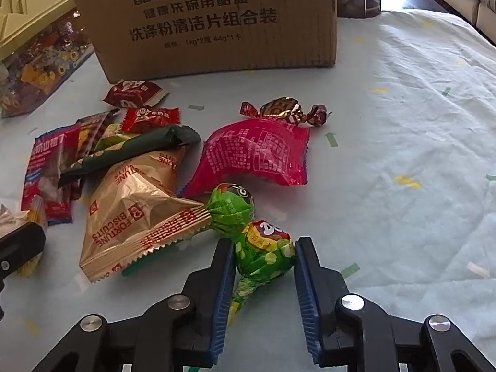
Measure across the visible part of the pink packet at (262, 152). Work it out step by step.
Real span ≈ 5.9 cm
Edge pixels: (199, 160), (307, 147)
Apparent span = √((307 - 199)² + (160 - 147)²) = 109 px
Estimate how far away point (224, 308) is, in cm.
8.3
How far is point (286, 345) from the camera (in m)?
0.105
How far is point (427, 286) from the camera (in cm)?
11.1
